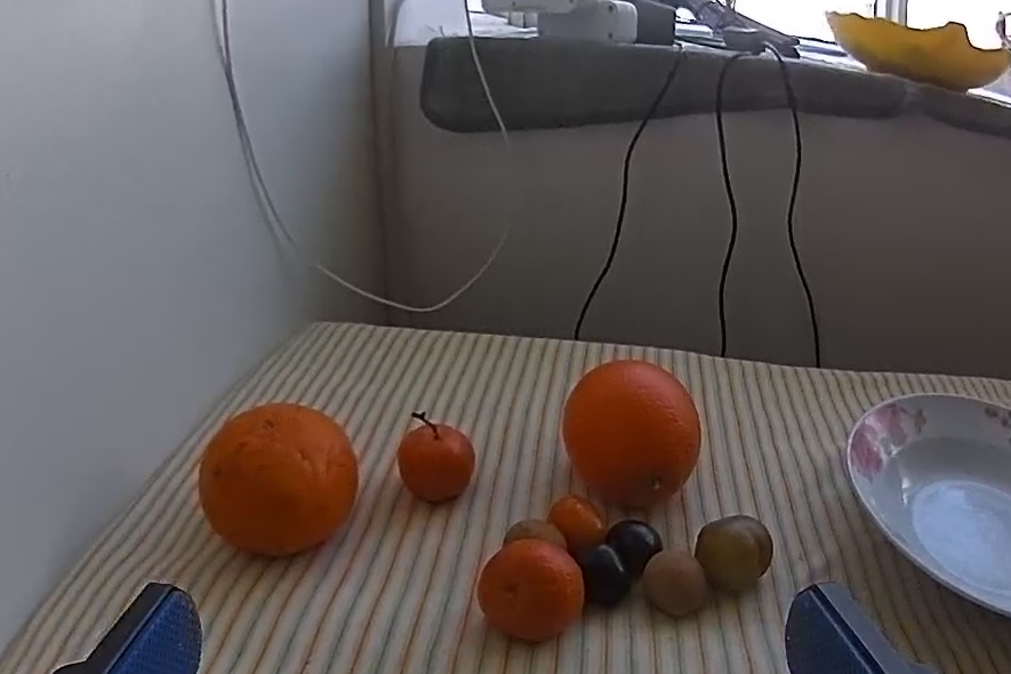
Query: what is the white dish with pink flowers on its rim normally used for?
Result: it's normally used for serving or holding food.
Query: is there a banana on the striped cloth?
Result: no, there isn't one
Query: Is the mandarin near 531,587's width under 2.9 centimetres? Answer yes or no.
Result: No
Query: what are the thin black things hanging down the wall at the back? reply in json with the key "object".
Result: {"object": "cables"}
